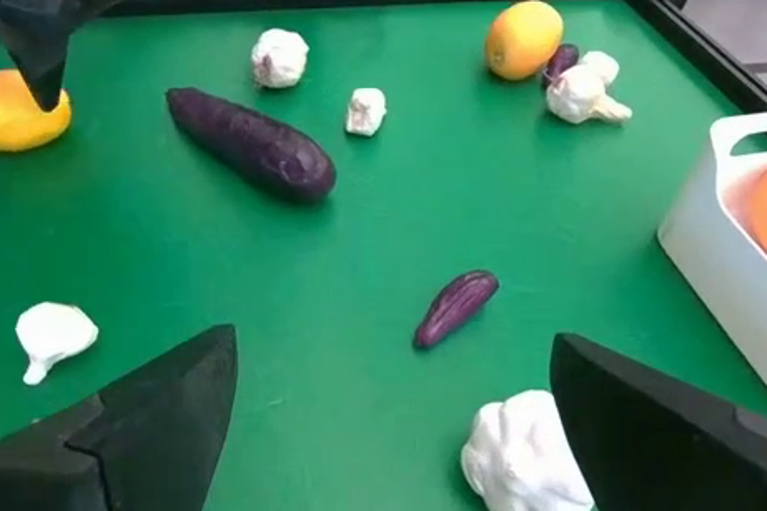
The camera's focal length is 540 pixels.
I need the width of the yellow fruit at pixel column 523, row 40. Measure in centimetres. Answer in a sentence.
The breadth of the yellow fruit at pixel column 523, row 40 is about 6.9 centimetres.

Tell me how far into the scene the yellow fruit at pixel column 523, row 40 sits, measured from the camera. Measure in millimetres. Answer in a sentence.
The estimated depth of the yellow fruit at pixel column 523, row 40 from the camera is 438 millimetres.

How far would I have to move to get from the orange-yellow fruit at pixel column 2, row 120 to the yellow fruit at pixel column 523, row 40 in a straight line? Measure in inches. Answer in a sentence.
Going straight from the orange-yellow fruit at pixel column 2, row 120 to the yellow fruit at pixel column 523, row 40 covers 15.3 inches.

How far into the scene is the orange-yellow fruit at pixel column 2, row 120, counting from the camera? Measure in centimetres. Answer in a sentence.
In this image, the depth of the orange-yellow fruit at pixel column 2, row 120 is roughly 34.9 centimetres.

